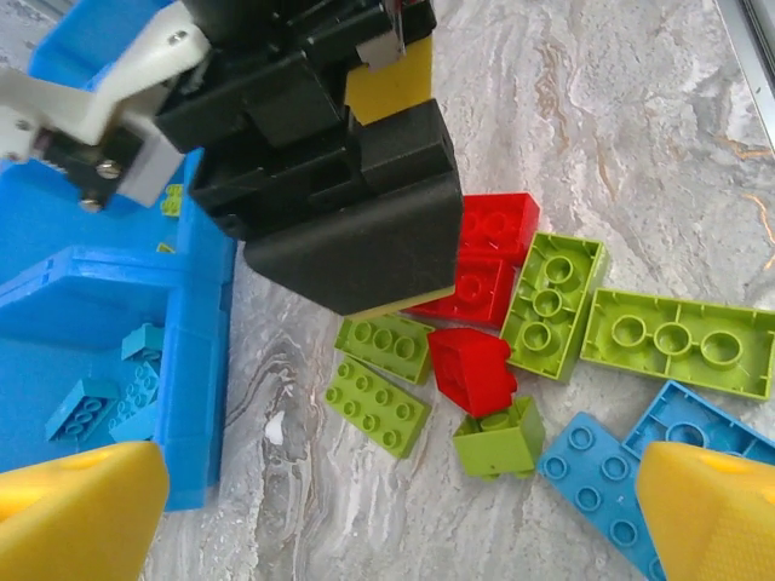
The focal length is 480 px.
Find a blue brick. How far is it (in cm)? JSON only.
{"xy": [606, 490], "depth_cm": 18.3}
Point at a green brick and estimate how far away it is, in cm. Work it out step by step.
Position in the image: (377, 406)
Edges: (360, 430), (391, 381)
Size in the image = √((391 − 360)² + (430 − 381)²) = 58 px
True size ≈ 3.2 cm
Distance = focal length × true size / size in the image = 480 × 3.2 / 58 = 26.5 cm
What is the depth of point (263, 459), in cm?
31.3
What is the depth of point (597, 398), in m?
0.211
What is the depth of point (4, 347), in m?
0.410
